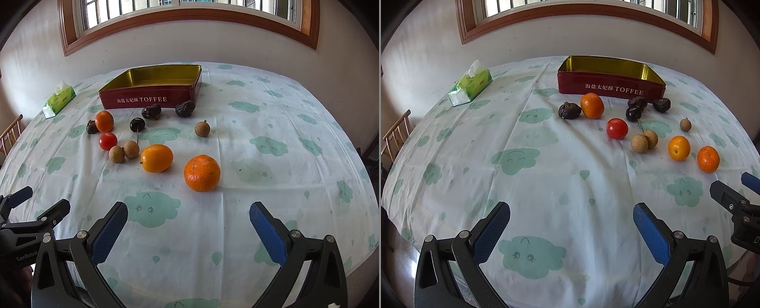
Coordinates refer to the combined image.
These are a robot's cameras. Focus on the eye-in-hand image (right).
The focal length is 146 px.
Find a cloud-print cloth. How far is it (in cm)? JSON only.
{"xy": [523, 166], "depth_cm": 17.9}
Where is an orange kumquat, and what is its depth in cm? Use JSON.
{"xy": [679, 148], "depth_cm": 15.6}
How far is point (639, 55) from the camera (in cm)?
55.3
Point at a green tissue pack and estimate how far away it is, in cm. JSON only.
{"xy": [471, 84], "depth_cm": 30.0}
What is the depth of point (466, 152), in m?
0.20
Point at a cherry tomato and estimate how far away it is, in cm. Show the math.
Pixel: (617, 128)
Edge pixels: (617, 117), (617, 140)
Apparent size = 140 - 117 = 23 px
Actual size ≈ 3.0 cm
Distance from the camera = focal length · actual size / apparent size = 146 · 3.0 / 23 = 19.0 cm
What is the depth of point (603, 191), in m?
0.15
